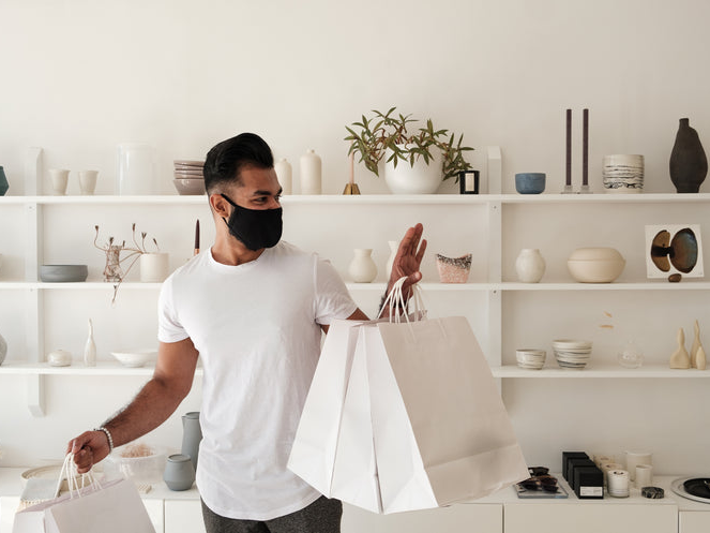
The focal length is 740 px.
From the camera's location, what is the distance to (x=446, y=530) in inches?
103

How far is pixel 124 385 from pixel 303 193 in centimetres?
108

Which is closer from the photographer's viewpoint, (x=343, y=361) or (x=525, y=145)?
(x=343, y=361)

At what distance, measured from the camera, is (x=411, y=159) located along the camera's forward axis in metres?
2.70

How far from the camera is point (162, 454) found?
285 cm

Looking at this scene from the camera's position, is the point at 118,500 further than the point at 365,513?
No

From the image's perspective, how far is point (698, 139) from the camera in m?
2.73

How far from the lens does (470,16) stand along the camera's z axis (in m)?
2.89

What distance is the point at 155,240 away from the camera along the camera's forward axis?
295 centimetres

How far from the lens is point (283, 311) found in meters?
1.65

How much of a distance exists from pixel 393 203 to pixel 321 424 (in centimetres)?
161

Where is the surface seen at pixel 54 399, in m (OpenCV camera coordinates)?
(-1.23, 0.54, 3.03)

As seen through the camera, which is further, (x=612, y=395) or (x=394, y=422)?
(x=612, y=395)

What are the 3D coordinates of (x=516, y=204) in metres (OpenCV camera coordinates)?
(0.63, -0.24, 2.89)

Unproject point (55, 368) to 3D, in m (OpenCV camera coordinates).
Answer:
(-1.15, 0.39, 2.82)

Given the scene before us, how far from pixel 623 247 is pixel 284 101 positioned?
4.75 ft

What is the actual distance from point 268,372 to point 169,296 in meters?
0.34

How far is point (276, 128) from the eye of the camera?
2.95 meters

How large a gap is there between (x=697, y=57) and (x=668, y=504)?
166 cm

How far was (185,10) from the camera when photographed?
9.71 ft

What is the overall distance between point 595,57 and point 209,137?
1.55 meters
